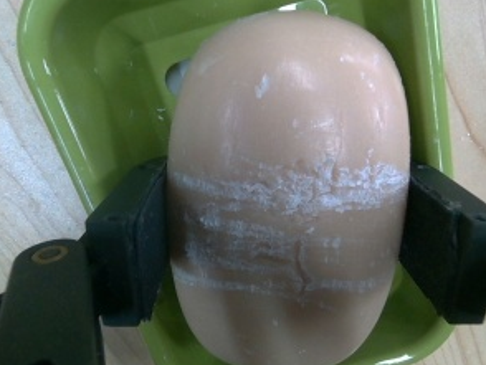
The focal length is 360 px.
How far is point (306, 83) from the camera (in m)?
0.069
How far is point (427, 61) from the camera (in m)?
0.085
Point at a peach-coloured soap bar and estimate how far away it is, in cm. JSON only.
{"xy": [291, 189], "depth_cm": 7.2}
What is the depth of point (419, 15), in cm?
8.2
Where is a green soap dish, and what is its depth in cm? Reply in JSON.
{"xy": [66, 73], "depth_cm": 8.2}
